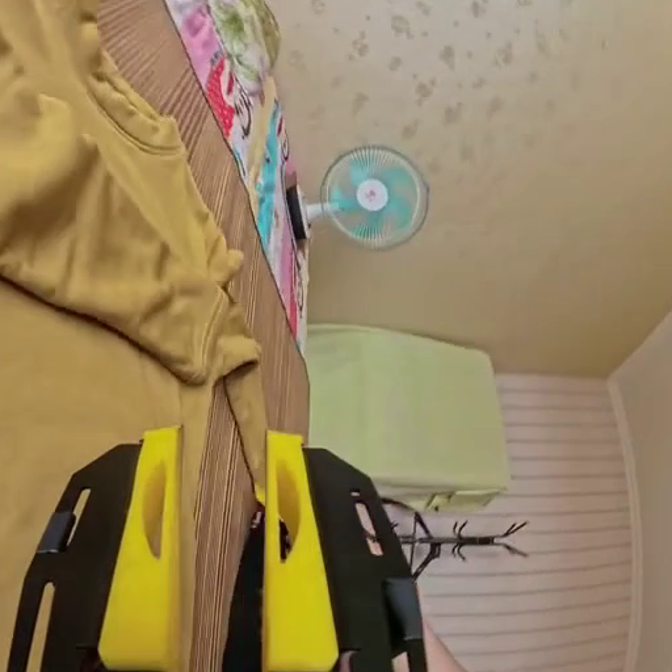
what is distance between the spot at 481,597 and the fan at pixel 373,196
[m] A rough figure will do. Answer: Somewhere around 2.8 m.
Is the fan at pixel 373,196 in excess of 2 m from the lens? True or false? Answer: false
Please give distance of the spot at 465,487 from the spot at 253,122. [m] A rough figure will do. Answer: Best guess: 2.4 m.
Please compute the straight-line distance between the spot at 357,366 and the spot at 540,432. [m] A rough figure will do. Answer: About 1.8 m, straight-line.
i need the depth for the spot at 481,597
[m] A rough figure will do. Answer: About 2.3 m from the camera.
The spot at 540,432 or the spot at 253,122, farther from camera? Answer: The spot at 540,432.
